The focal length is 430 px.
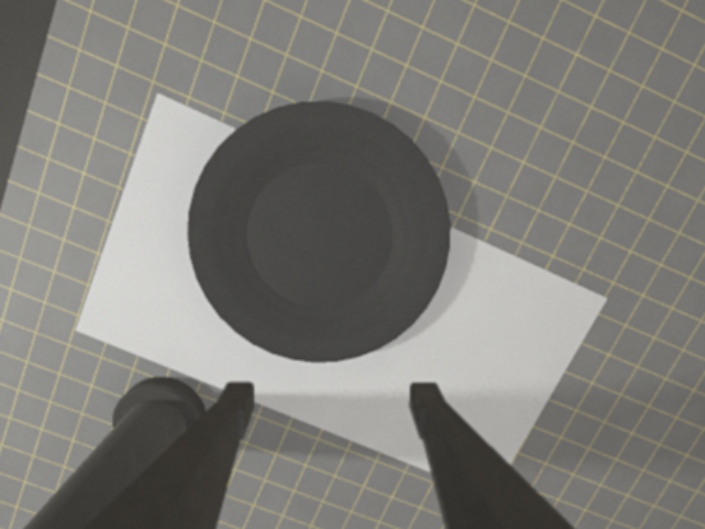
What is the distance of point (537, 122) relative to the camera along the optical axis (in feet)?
1.304

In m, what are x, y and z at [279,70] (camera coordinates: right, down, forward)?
(-0.065, -0.174, 0.382)

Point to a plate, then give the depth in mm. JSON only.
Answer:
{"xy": [319, 232], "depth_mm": 407}

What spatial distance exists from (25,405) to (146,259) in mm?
208

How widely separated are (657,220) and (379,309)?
0.919 feet

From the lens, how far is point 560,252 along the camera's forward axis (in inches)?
16.63

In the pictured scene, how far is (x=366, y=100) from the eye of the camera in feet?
1.277

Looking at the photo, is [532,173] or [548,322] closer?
[532,173]

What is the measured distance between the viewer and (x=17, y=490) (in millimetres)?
457

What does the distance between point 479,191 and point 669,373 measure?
0.279 metres

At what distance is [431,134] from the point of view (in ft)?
1.302

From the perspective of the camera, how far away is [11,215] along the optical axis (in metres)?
0.400

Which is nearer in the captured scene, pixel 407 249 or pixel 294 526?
pixel 407 249

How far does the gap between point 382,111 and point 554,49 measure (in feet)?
0.527

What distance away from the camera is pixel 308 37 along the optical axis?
1.238 ft

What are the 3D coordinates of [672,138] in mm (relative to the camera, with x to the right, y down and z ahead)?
(296, -117, 404)

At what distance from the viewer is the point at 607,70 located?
15.38 inches

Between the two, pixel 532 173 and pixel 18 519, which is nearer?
pixel 532 173
